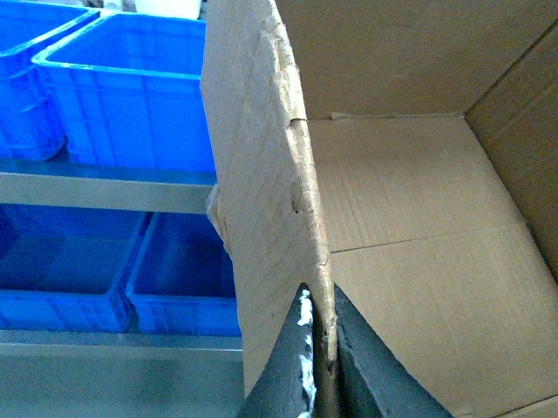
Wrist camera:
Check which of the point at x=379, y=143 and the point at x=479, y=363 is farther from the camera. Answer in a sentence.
The point at x=379, y=143 lies farther out.
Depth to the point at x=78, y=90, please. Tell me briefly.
Close to 50.1 cm.
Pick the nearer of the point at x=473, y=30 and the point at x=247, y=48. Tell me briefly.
Should be the point at x=247, y=48.
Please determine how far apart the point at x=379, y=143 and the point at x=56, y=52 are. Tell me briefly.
Straight line: 47.9 cm.
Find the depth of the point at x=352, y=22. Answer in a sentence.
It's 26.4 cm away.
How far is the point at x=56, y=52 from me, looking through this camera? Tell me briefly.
50.6 cm or so.
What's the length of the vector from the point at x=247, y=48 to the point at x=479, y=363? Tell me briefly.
Roughly 29.6 cm.
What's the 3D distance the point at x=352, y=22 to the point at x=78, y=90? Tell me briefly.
Best guess: 42.3 cm.
